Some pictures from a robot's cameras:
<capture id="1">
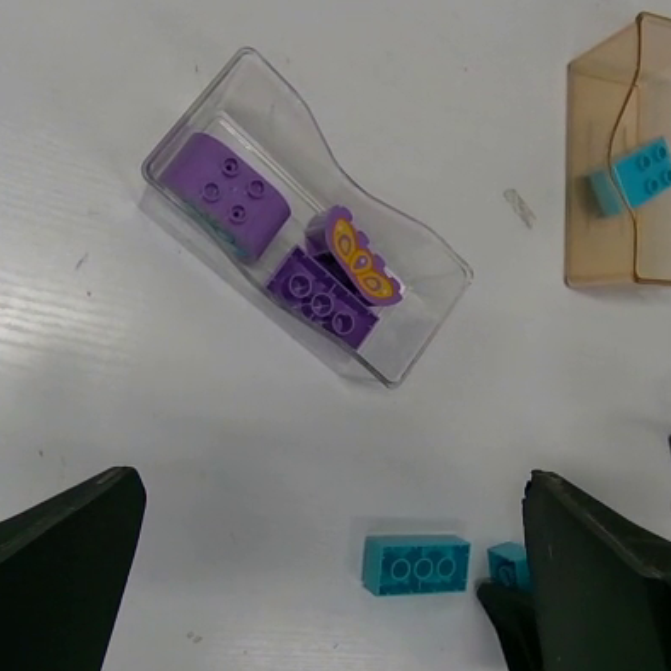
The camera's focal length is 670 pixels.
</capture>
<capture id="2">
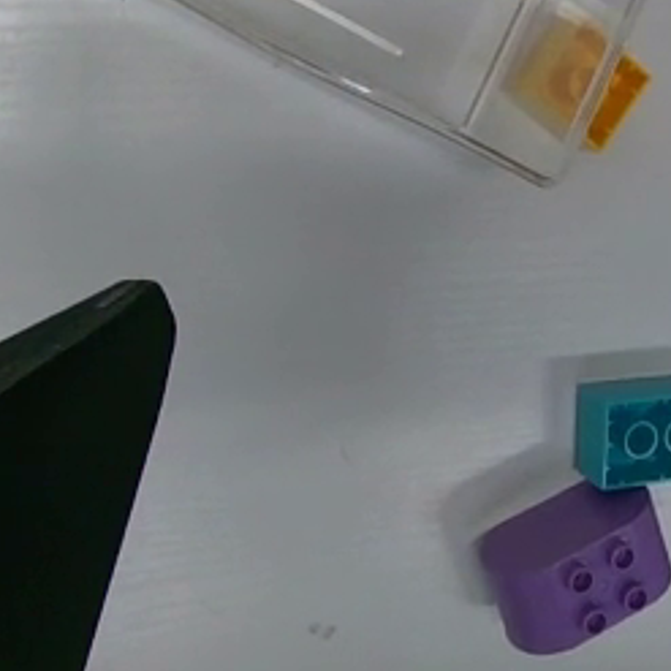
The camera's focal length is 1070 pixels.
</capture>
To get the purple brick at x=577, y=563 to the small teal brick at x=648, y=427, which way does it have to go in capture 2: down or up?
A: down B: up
B
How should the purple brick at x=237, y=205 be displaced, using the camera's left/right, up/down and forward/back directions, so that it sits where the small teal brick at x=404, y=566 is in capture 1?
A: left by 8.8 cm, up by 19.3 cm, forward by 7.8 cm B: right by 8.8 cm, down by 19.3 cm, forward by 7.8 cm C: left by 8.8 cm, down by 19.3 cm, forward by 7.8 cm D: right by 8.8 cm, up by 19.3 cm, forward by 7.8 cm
B
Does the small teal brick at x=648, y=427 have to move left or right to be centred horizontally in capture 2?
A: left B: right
A
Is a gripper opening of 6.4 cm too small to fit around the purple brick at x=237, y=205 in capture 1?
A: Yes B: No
B
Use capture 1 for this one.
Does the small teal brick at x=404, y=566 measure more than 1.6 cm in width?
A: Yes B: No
A
